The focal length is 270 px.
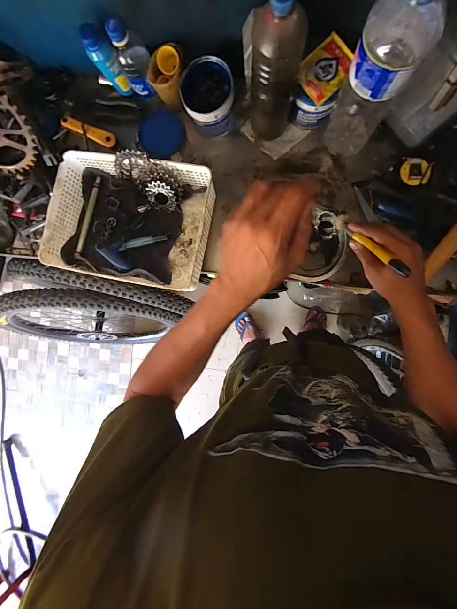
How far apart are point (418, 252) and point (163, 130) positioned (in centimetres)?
56.7

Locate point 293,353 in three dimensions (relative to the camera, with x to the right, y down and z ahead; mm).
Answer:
(125, 94, 526)

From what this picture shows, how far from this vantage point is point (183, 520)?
0.20m

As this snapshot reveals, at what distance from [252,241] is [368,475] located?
229 mm

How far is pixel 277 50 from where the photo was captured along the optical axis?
1.194ft

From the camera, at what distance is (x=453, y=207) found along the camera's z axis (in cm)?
48.5

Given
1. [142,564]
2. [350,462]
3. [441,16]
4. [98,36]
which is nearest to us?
[142,564]

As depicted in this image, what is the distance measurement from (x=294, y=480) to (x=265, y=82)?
53.5cm

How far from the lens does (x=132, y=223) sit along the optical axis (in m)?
0.59

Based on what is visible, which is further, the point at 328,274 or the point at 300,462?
the point at 328,274

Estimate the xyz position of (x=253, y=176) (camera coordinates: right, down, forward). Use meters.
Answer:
(0.054, -0.280, 0.593)

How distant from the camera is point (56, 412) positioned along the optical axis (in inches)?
63.48

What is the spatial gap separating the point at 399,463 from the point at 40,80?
909mm

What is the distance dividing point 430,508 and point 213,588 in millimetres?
164

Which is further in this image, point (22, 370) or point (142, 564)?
point (22, 370)

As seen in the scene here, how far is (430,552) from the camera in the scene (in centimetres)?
18.5

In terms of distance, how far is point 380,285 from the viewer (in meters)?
0.43

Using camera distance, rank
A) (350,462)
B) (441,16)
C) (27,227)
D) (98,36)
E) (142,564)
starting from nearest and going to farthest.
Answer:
(142,564)
(350,462)
(441,16)
(98,36)
(27,227)

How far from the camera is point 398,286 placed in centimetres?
40.9

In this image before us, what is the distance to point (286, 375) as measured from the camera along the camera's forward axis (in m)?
0.39

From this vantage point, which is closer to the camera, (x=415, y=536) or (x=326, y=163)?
(x=415, y=536)

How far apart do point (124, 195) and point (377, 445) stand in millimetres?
651

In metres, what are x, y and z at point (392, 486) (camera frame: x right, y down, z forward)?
(0.129, 0.143, 0.214)
